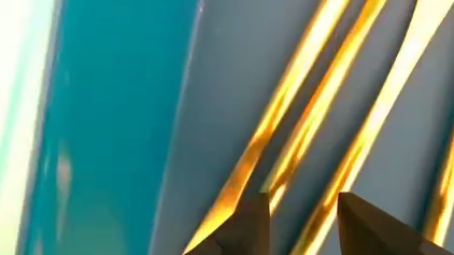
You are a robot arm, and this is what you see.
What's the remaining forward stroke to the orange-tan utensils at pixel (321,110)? 2.3 cm
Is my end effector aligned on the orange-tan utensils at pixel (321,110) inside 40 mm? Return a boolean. True
